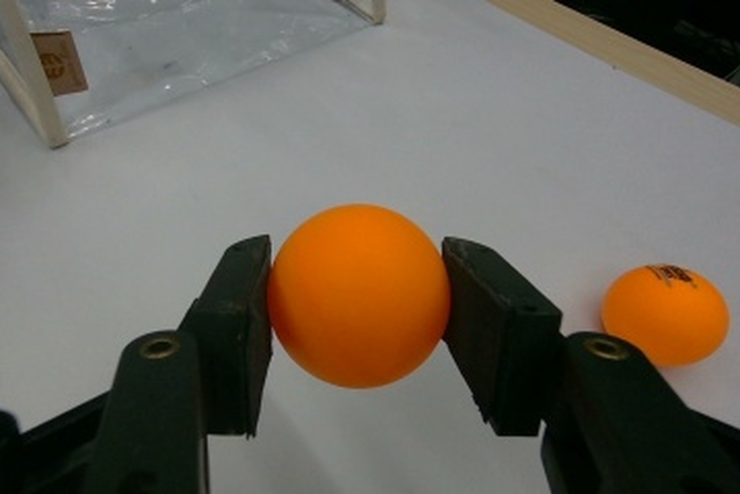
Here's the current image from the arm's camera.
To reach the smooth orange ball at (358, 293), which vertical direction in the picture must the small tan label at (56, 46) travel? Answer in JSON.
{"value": "down"}
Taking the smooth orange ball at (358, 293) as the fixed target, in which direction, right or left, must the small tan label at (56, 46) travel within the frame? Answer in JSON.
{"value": "right"}
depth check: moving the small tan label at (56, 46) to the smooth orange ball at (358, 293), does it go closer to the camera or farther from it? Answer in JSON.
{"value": "closer"}
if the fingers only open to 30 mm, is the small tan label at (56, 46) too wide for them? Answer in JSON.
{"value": false}
